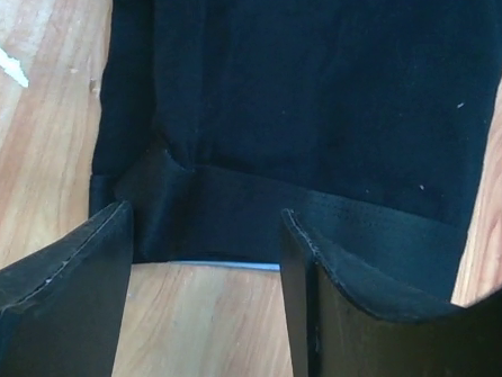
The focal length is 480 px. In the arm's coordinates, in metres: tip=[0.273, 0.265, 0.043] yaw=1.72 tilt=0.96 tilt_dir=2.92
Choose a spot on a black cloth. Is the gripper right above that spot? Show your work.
Black cloth: pixel (303, 72)
Going straight down, the gripper lands at: (177, 211)
Offset right in the picture ≈ 0.053 m
Offset up in the picture ≈ 0.052 m
Picture right, in the arm's axes = (cos(yaw), sin(yaw)) = (cos(1.72), sin(1.72)) = (-0.149, 0.989)
Picture up, in the arm's axes = (-sin(yaw), cos(yaw)) = (-0.989, -0.149)
Move = offset right × picture right + offset up × picture up = 0.053 × (-0.149, 0.989) + 0.052 × (-0.989, -0.149) = (-0.059, 0.045) m
Goal = tip + move = (0.273, 0.265) + (-0.059, 0.045) = (0.214, 0.310) m
Distance to move = √((-0.059)² + 0.045²) = 0.074 m
Lined up (within 0.02 m)? 0.074 ≥ 0.02, so no
